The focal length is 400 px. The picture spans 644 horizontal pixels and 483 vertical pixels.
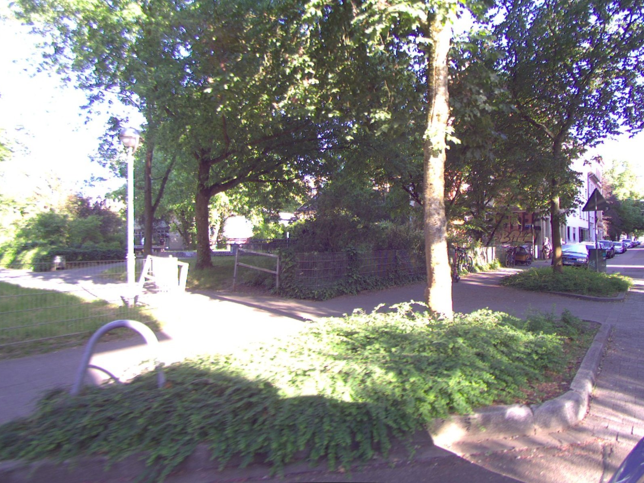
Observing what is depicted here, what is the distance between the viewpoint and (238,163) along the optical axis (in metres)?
15.5

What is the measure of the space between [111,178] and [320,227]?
1606 centimetres

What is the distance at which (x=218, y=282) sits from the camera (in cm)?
1306

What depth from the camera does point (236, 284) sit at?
12.3 m

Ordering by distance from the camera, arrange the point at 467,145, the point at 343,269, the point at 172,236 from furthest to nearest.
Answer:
1. the point at 172,236
2. the point at 343,269
3. the point at 467,145

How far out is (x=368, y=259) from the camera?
13.3m

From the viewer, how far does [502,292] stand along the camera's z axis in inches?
432

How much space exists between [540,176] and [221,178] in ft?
37.8

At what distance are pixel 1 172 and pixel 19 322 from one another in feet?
138

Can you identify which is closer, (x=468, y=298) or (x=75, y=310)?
(x=75, y=310)

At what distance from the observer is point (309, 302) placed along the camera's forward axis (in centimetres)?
957

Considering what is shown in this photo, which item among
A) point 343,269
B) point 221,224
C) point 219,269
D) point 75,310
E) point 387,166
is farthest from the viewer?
point 221,224

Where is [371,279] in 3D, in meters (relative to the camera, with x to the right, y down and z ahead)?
(1.45, 1.08, 11.66)

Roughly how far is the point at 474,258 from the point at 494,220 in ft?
37.3

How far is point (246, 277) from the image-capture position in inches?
490

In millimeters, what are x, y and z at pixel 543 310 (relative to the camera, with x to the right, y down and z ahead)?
(4482, 1345, 7923)

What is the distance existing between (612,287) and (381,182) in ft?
43.3

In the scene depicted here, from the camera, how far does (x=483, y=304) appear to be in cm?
910

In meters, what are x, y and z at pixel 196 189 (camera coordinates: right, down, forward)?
(-4.66, -1.86, 15.05)

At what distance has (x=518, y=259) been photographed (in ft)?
75.3

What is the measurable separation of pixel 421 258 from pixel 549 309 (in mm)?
6702

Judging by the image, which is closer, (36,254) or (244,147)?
(244,147)
